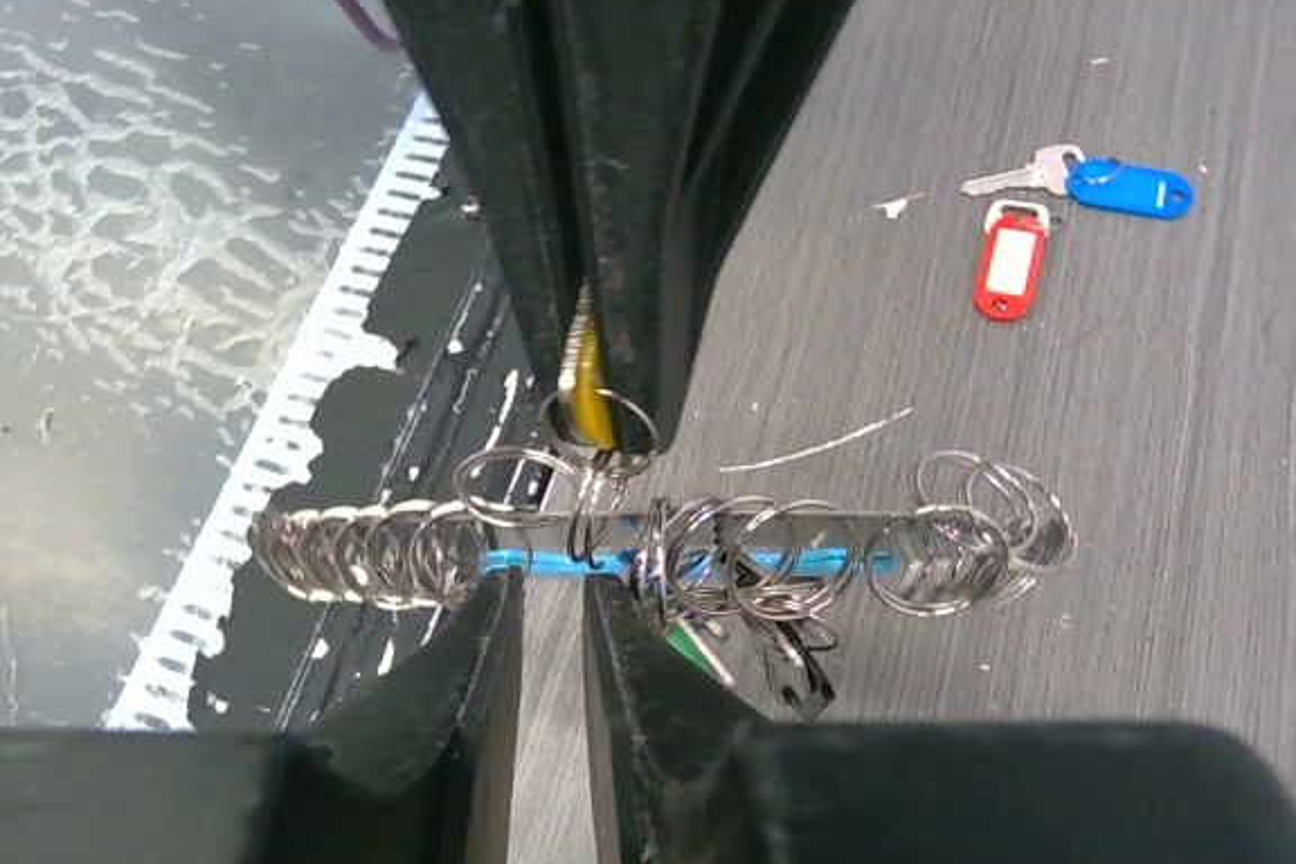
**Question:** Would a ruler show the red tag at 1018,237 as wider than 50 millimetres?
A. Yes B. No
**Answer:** B

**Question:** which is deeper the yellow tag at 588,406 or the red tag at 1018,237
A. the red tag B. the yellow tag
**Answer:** A

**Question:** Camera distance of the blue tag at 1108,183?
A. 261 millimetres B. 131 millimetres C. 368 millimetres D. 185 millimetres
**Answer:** C

